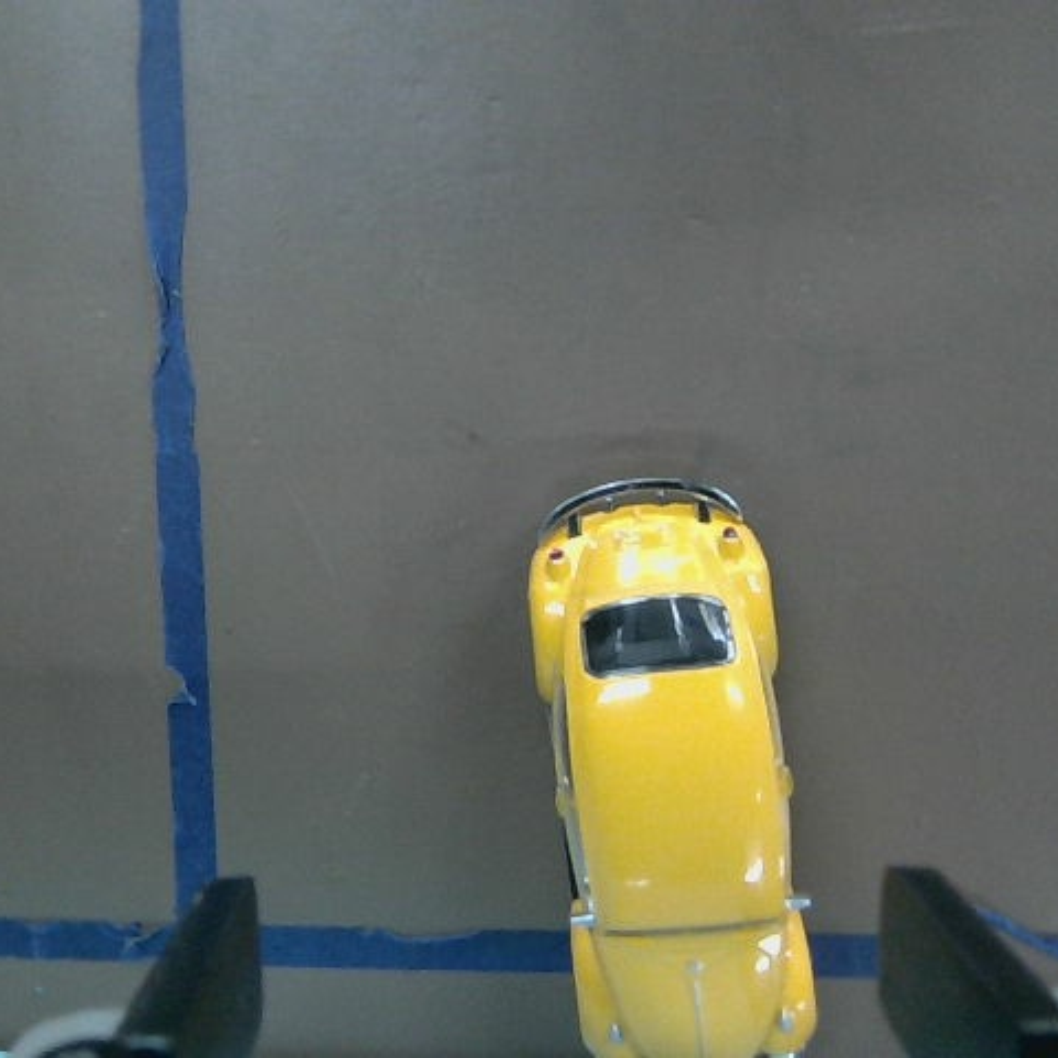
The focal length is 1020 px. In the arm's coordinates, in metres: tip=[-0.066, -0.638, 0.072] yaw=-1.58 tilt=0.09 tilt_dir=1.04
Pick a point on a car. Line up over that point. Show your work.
Car: at (651, 583)
Going straight down, the gripper lands at: (565, 834)
Error right in the image ≈ 0.017 m
Error up in the image ≈ 0.047 m
Image right, in the arm's axes = (cos(yaw), sin(yaw)) = (cos(-1.58), sin(-1.58)) = (-0.009, -1.000)
Image up, in the arm's axes = (-sin(yaw), cos(yaw)) = (1.000, -0.009)
Move = error right * image right + error up * image up = 0.017 * (-0.009, -1.000) + 0.047 * (1.000, -0.009) = (0.047, -0.017) m
Target = tip + move = (-0.066, -0.638) + (0.047, -0.017) = (-0.019, -0.655) m
Distance to move = sqrt(0.047^2 + (-0.017)^2) = 0.050 m
Lined up to begin with (within 0.02 m)? 0.050 >= 0.02, so no
